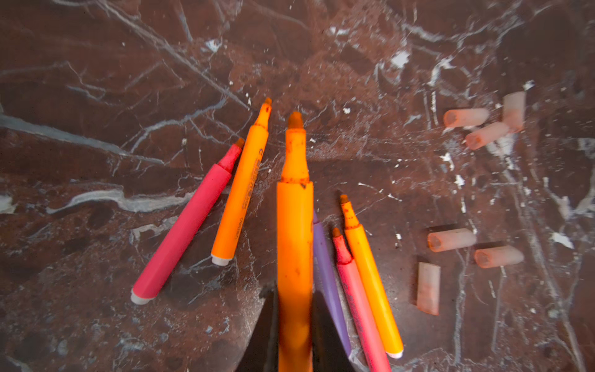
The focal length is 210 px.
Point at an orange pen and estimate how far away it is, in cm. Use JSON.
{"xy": [294, 188], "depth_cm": 7.9}
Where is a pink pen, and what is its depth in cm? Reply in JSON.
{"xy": [158, 270], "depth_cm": 13.8}
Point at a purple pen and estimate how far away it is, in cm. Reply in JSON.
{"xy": [325, 283], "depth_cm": 15.5}
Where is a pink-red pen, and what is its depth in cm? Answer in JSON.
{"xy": [375, 353], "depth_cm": 15.7}
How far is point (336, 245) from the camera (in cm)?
16.5
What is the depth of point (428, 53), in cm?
21.1
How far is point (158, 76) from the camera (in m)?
0.163
